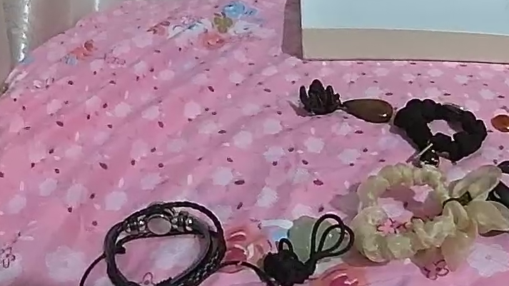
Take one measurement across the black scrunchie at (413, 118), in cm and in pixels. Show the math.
Real size ≈ 6.7 cm
Opposite edges: (393, 123), (482, 143)
Size in the image = √((482 − 393)² + (143 − 123)²) = 91 px
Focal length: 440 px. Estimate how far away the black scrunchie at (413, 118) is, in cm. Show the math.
Distance from the camera = focal length × real size / size in the image = 440 × 6.7 / 91 = 32.4 cm
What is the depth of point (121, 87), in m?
0.352
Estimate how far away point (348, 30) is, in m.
0.397
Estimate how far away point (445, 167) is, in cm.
29.5
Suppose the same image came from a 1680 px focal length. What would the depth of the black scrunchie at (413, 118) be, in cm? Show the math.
Distance from the camera = focal length × real size / size in the image = 1680 × 6.7 / 91 = 123.7 cm
